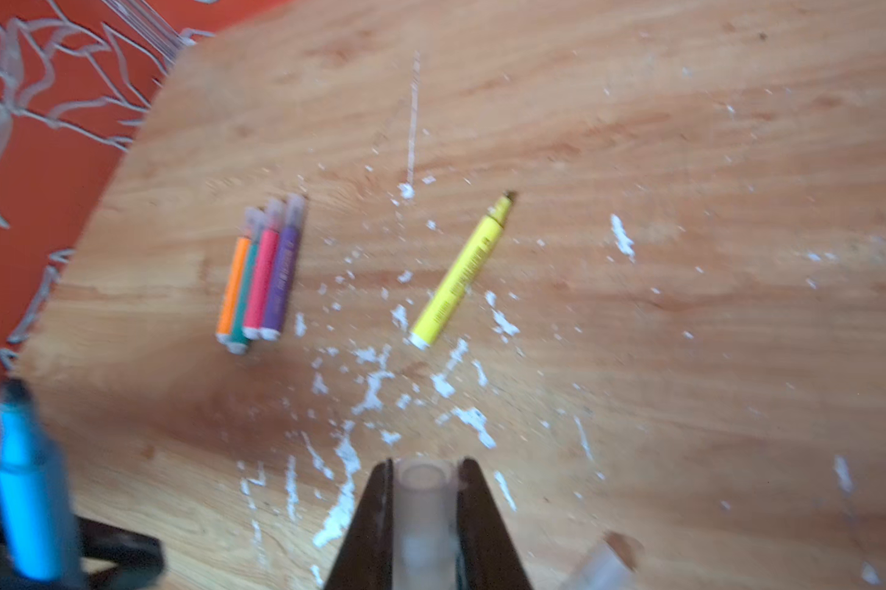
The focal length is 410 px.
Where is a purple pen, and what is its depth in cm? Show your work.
Position in the image: (295, 207)
Edge pixels: (269, 340), (298, 195)
Span in the image = √((298 − 269)² + (340 − 195)²) = 148 px
Actual span ≈ 13.8 cm
Depth = focal length × actual span ÷ span in the image = 410 × 13.8 ÷ 148 = 38.2 cm
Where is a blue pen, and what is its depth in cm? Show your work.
Position in the image: (43, 540)
Edge pixels: (8, 379), (51, 581)
Span in the image = √((51 − 8)² + (581 − 379)²) = 207 px
Actual span ≈ 6.5 cm
Depth = focal length × actual span ÷ span in the image = 410 × 6.5 ÷ 207 = 12.9 cm
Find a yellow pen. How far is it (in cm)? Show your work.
Position in the image: (433, 319)
Edge pixels: (416, 346), (512, 192)
Span in the image = √((512 − 416)² + (346 − 192)²) = 181 px
Actual span ≈ 12.5 cm
Depth = focal length × actual span ÷ span in the image = 410 × 12.5 ÷ 181 = 28.3 cm
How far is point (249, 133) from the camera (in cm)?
52.1
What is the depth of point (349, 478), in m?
0.271
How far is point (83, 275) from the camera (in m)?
0.555
